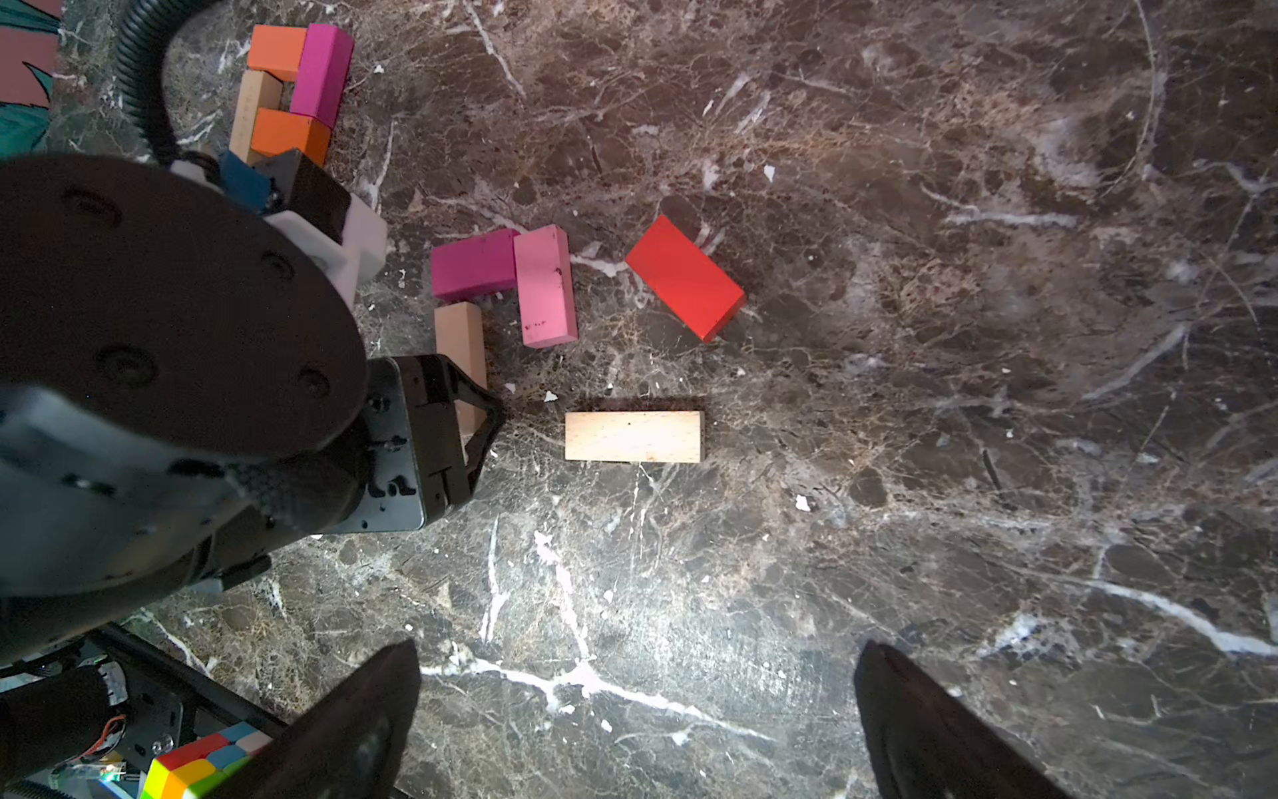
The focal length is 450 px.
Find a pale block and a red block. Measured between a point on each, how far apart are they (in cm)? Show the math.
Pale block: pixel (634, 435), depth ≈ 23.6 cm
Red block: pixel (685, 276), depth ≈ 22.9 cm
Offset in the image plane ≈ 8.1 cm
Depth offset = 23.6 − 22.9 = 0.7 cm
Distance = √(offset in the image plane² + depth offset²) = √(8.1² + 0.7²) = 8.1 cm
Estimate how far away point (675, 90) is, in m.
0.249
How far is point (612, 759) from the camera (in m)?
0.249
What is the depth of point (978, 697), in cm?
19.6
